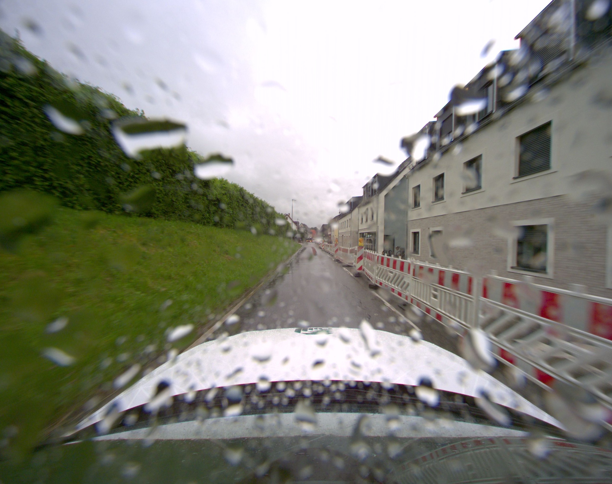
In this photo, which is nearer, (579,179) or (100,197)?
(579,179)

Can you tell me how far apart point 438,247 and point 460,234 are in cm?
246

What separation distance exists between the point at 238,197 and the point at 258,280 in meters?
11.7

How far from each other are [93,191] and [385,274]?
8610 mm

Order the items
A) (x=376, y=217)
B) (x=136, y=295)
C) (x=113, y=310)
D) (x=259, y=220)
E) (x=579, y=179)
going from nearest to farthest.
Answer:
(x=113, y=310)
(x=136, y=295)
(x=579, y=179)
(x=376, y=217)
(x=259, y=220)

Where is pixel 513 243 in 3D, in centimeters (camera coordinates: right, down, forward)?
(662, 10, 745)

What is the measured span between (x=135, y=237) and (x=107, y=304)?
2.80m

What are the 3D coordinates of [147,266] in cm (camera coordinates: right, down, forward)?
(-352, 55, 494)

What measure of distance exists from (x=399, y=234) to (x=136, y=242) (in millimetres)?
21609

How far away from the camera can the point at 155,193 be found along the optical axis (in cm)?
895

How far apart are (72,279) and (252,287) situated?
454 cm

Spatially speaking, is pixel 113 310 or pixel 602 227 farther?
pixel 602 227

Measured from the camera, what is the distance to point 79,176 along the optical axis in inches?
233

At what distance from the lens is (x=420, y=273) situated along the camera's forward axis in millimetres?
4722

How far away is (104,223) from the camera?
5.44 m

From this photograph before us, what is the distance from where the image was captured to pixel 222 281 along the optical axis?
6383mm

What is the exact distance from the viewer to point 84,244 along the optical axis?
4.14m

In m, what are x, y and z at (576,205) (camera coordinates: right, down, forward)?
(6.63, -0.86, 5.71)

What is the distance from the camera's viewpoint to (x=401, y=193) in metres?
22.7

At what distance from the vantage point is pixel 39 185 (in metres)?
5.11

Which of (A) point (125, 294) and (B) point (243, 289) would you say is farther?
(B) point (243, 289)

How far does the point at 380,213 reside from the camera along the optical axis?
22.4 metres

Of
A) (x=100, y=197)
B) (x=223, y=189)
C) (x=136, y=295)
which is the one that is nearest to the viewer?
(x=136, y=295)
